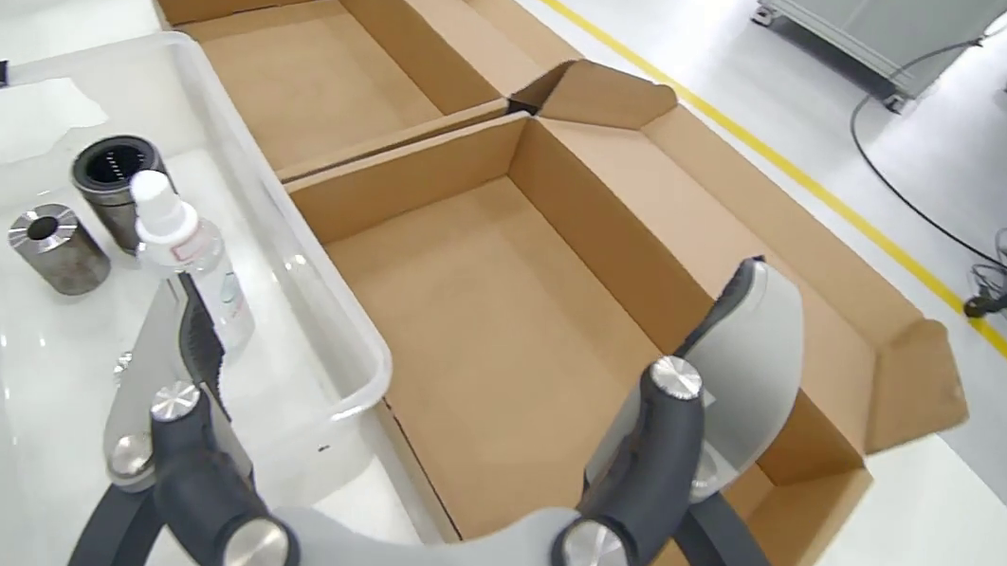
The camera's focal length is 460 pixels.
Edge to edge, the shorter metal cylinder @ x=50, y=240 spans 1.5in.
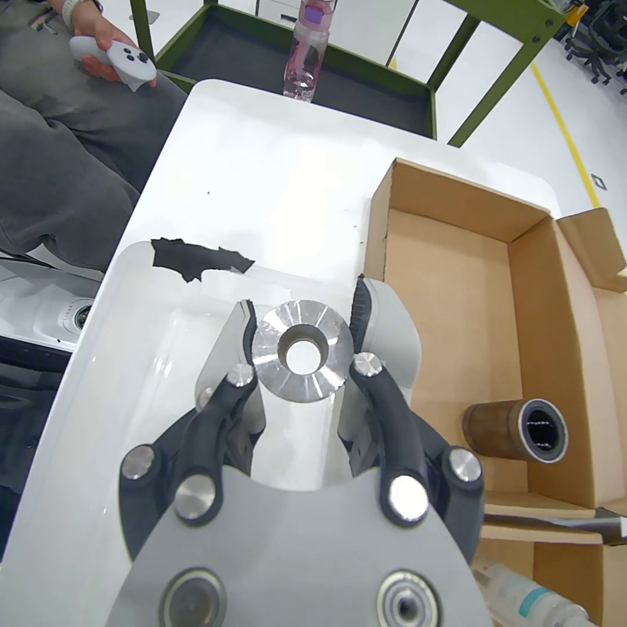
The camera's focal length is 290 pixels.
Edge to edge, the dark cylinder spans 1.9in.
